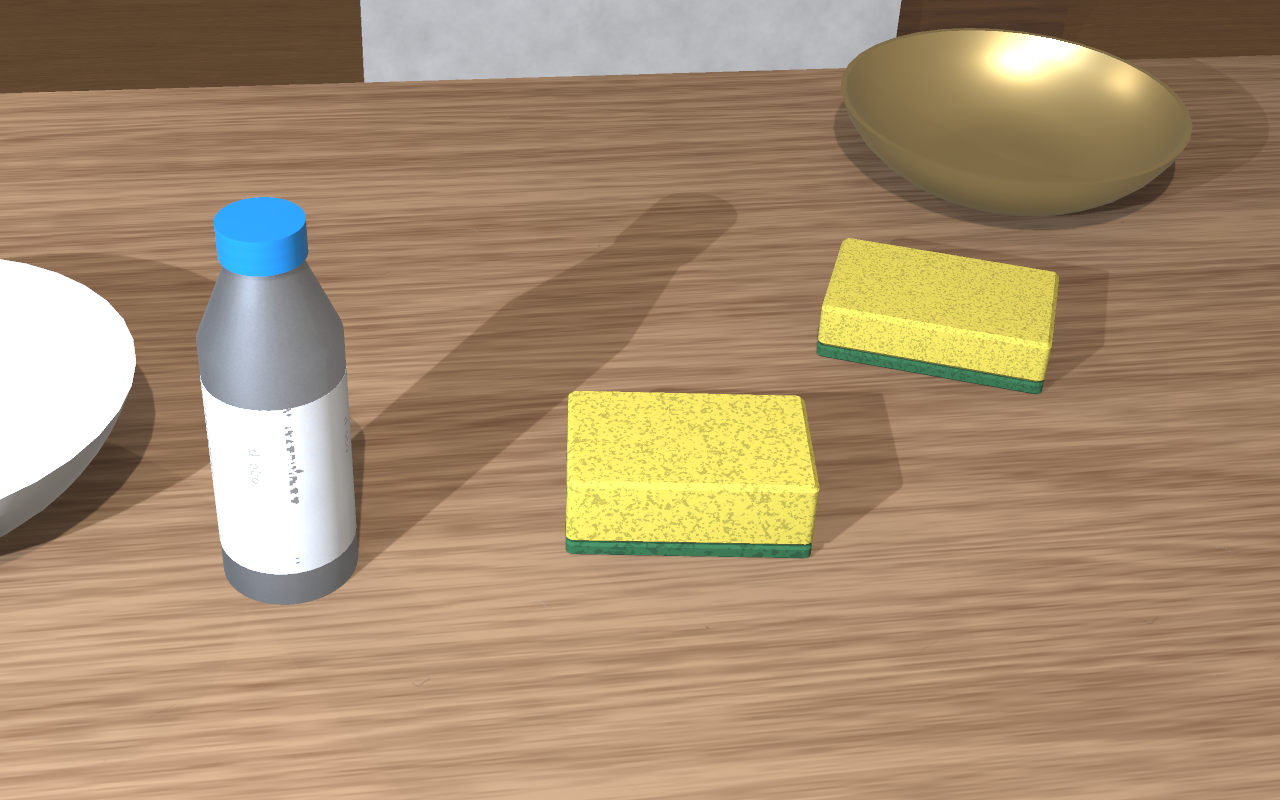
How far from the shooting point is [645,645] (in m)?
0.641

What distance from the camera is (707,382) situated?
2.552 feet

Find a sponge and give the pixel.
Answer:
(689, 475)

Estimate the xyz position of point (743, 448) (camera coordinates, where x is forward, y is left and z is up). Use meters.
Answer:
(0.681, -0.040, -0.019)

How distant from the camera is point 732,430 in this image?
690 mm

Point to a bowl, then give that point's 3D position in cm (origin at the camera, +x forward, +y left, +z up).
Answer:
(1013, 119), at (98.7, -21.0, 15.7)

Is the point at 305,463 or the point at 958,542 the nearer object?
the point at 305,463

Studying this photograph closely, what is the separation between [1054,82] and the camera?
0.989 meters

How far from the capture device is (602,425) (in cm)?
68.9

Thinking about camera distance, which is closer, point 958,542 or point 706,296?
point 958,542

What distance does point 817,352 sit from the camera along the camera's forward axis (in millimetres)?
798

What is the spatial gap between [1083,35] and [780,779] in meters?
2.209

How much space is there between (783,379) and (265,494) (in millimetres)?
259

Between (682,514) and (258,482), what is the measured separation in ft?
0.523

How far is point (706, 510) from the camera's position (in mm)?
668

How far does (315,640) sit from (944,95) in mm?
525

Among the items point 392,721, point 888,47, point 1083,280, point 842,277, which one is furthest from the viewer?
point 888,47

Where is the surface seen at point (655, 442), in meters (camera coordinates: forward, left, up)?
(0.682, -0.006, -0.016)

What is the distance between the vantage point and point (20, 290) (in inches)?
28.81
